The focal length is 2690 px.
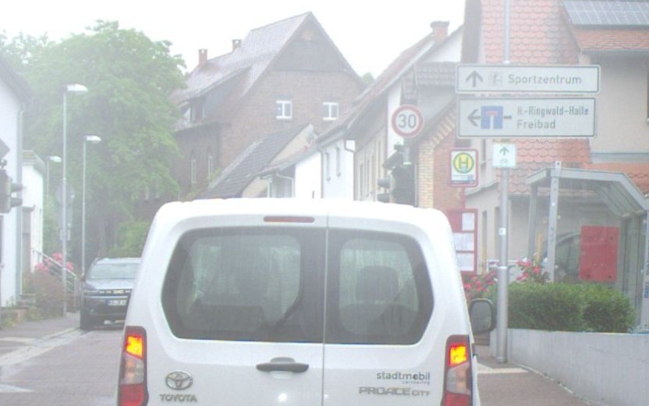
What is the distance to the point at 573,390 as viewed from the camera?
2704 cm

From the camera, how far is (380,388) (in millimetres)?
12278

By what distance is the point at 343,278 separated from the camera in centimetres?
1225

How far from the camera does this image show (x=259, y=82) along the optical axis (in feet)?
39.9

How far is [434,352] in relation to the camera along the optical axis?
12313 mm

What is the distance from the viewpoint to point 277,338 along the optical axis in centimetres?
1232
